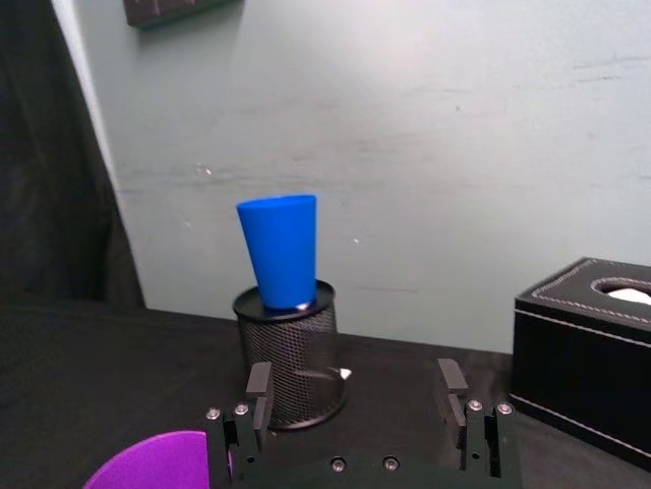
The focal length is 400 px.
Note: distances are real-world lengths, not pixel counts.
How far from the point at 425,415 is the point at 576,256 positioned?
406 millimetres

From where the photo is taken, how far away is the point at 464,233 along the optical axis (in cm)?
64.1

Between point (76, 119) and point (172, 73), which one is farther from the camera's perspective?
point (76, 119)

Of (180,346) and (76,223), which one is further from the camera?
(76,223)

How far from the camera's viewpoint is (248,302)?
326mm

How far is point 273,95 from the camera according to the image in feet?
2.374

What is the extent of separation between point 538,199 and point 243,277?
1.927 ft

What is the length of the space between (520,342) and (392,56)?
485 mm

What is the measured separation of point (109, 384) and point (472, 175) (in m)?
0.550

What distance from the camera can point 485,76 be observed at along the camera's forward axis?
567mm

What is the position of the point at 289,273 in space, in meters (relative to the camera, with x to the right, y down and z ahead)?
(-0.027, 0.021, 0.301)

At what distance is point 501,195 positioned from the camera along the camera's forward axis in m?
0.601

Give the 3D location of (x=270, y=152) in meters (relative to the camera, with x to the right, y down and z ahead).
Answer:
(-0.104, -0.176, 0.760)

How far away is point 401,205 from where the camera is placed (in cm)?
67.5

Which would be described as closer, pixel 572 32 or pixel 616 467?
pixel 616 467

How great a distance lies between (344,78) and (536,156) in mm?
320

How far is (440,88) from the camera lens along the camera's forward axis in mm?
598

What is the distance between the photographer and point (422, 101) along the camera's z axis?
61.4cm

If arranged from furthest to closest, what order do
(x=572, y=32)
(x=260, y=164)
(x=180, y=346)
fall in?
(x=260, y=164) → (x=572, y=32) → (x=180, y=346)

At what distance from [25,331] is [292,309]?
479 millimetres

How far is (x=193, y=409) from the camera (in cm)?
35.2

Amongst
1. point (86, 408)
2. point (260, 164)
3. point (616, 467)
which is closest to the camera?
point (616, 467)

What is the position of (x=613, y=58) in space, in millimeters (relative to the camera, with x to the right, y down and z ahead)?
(364, -235, 500)
